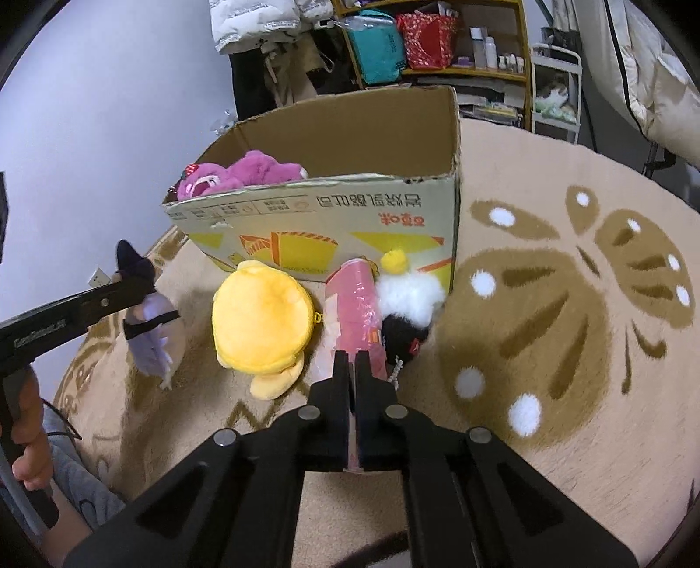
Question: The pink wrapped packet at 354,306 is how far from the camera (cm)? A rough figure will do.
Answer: 17

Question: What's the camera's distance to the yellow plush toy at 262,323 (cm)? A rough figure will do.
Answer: 18

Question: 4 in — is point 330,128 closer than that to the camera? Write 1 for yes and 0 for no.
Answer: 0

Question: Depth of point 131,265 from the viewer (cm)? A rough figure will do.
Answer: 15

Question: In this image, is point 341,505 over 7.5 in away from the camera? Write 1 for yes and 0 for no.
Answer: 0

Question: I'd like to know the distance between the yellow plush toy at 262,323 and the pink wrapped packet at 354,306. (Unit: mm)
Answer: 66

